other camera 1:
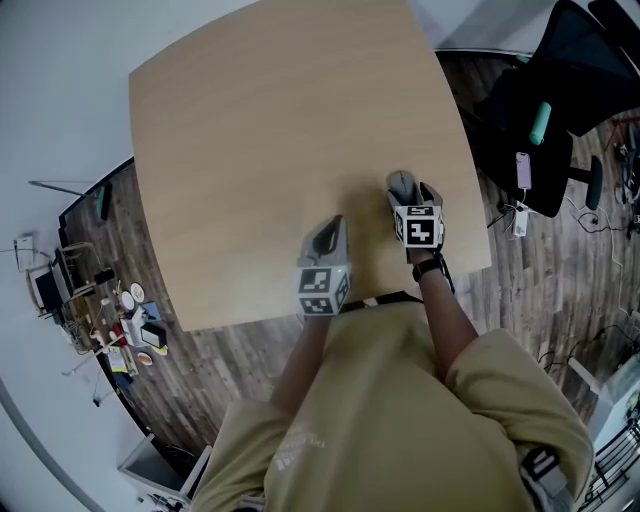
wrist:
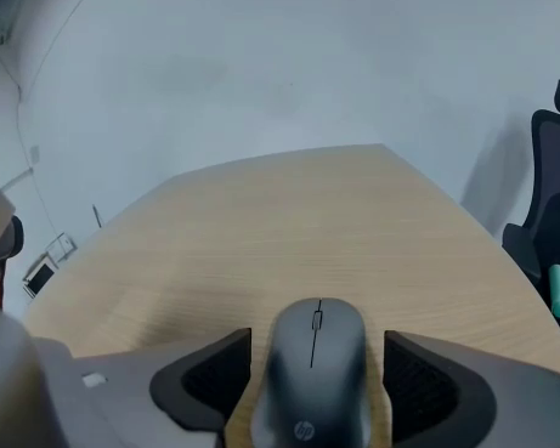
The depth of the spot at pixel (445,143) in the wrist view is fifty-three centimetres.
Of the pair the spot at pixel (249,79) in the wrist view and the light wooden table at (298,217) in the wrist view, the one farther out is the spot at pixel (249,79) in the wrist view.
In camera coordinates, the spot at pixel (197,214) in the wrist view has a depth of thirty-seven centimetres.
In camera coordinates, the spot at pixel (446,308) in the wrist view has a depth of ten centimetres.
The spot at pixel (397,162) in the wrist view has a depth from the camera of forty-one centimetres.
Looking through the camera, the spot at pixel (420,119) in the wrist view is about fifty-two centimetres away.
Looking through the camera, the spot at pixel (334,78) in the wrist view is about fifty-five centimetres away.
